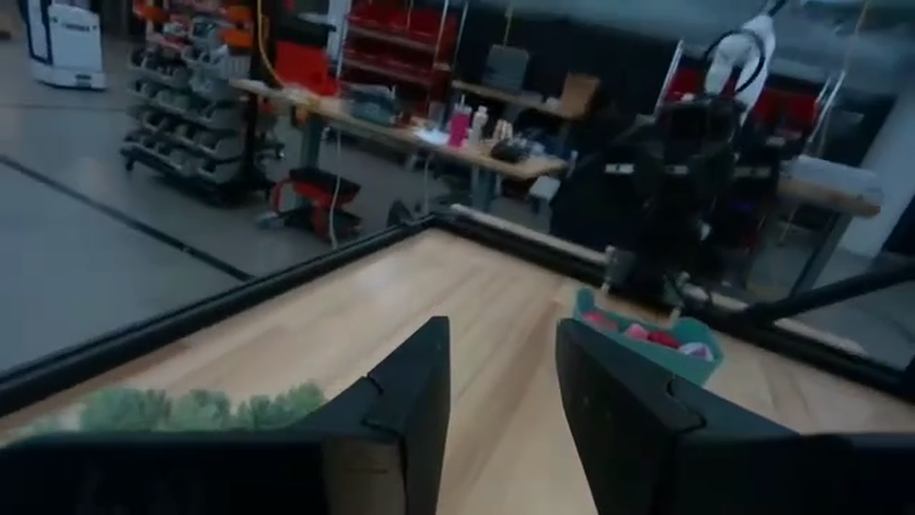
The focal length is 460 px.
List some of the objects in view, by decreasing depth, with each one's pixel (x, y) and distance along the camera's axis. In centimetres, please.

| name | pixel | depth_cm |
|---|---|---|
| white mobile robot | [65, 43] | 453.0 |
| red item | [318, 186] | 279.1 |
| red item | [308, 67] | 272.9 |
| wooden workbench | [332, 109] | 237.1 |
| white bottle | [479, 119] | 235.4 |
| pink bottle | [461, 118] | 222.6 |
| red item | [662, 338] | 50.0 |
| wooden workbench | [509, 447] | 36.6 |

